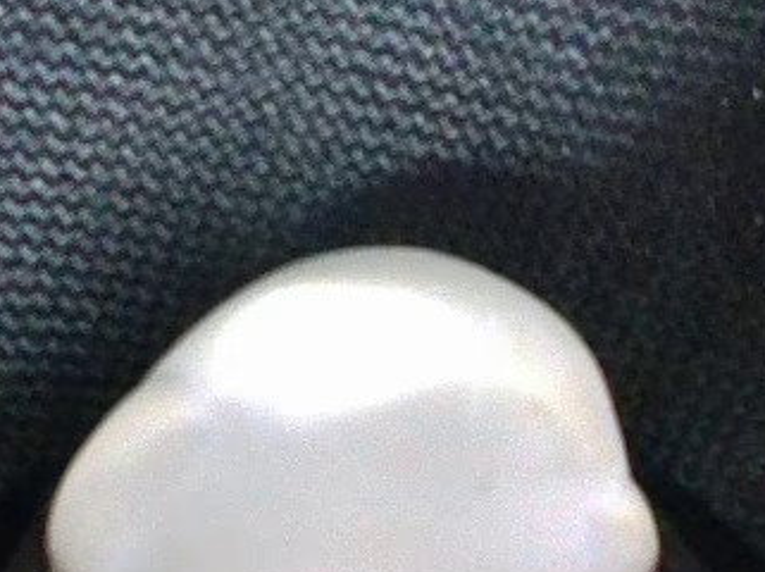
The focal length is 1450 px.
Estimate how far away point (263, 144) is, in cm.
11.8
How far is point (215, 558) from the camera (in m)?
0.10
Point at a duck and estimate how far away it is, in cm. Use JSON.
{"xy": [353, 537], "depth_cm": 9.5}
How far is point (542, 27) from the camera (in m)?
0.11
